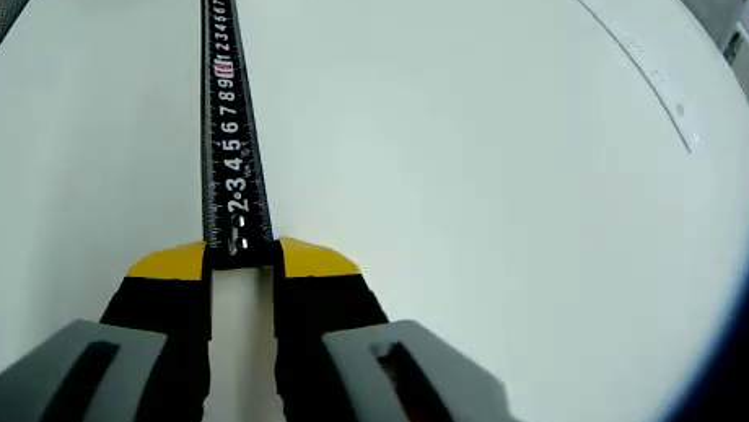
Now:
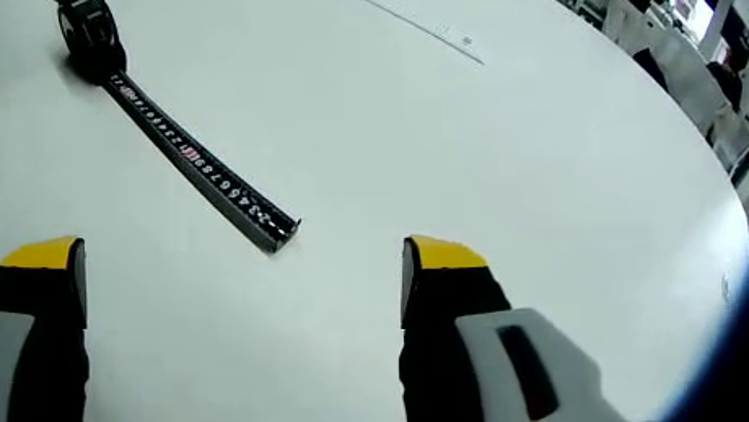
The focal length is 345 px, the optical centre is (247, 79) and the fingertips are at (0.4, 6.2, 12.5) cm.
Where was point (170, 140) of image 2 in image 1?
[214, 44]
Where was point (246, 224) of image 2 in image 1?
[210, 195]
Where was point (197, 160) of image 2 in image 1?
[225, 79]
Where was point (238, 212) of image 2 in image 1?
[210, 171]
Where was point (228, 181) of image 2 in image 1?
[240, 125]
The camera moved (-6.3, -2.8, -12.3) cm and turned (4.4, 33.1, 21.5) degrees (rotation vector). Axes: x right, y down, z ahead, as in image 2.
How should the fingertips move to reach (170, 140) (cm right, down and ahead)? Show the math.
Same point in image 1: (214, 44)
Lens distortion: small
Without the rotation = (214, 44) rotated by (-4.4, -33.1, -21.5) degrees = (-31, 128)
Disparity in x = -31 - 170 = -201 px
Pixels from centre = -31 - 247 = -278 px
Depth = (focal length · move right - pixels from centre · move ahead) / disparity = (345 · (-6.3) - (-278) · (-12.3)) / (-201) = (-2173.5 - 3419.4) / (-201) = -5592.9 / (-201) = 27.8 cm
Right of the camera ≈ -6.4 cm
Down from the camera ≈ 5.1 cm
From the fingertips = (right, down, depth) - fingertips = (-6.4, 5.1, 27.8) - (0.4, 6.2, 12.5) = (-6.8, -1.1, 15.3) cm
Between the fingers? no
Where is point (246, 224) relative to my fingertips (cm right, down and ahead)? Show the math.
Same point in image 1: (210, 195)
Lens distortion: small
Without the rotation = (210, 195) rotated by (-4.4, -33.1, -21.5) degrees = (38, 307)
Disparity in x = 38 - 246 = -208 px
Pixels from centre = 38 - 247 = -209 px
Depth = (focal length · move right - pixels from centre · move ahead) / disparity = (345 · (-6.3) - (-209) · (-12.3)) / (-208) = (-2173.5 - 2570.7) / (-208) = -4744.2 / (-208) = 22.8 cm
Right of the camera ≈ -0.1 cm
Down from the camera ≈ 10.2 cm
From the fingertips = (right, down, depth) - fingertips = (-0.1, 10.2, 22.8) - (0.4, 6.2, 12.5) = (-0.5, 4.0, 10.3) cm
Between the fingers? no
